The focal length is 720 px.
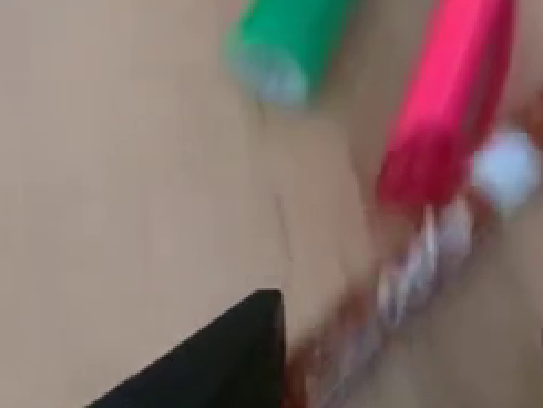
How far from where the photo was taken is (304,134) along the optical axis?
0.449ft

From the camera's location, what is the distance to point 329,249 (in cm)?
12.6

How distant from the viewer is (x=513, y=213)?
0.121m

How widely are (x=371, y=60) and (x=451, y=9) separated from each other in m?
0.021

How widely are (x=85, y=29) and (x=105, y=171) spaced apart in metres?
0.035

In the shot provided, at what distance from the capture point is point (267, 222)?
0.130 meters

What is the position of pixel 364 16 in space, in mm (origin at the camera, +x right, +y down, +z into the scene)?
(19, -38, 146)

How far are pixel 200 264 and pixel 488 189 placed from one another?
5.2 centimetres

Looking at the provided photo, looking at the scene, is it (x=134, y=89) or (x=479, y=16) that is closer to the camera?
(x=479, y=16)

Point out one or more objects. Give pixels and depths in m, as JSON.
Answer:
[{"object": "brown marker", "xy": [495, 182], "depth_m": 0.117}, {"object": "pink marker", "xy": [473, 7], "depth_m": 0.124}]

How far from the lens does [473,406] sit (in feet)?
0.363

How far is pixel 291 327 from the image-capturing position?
0.122 metres

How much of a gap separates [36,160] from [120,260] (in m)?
0.029

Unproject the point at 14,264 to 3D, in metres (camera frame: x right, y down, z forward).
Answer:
(-0.046, 0.011, 0.136)

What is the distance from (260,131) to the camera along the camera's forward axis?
0.139 metres

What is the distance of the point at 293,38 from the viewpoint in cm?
13.0

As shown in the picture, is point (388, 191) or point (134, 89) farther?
point (134, 89)
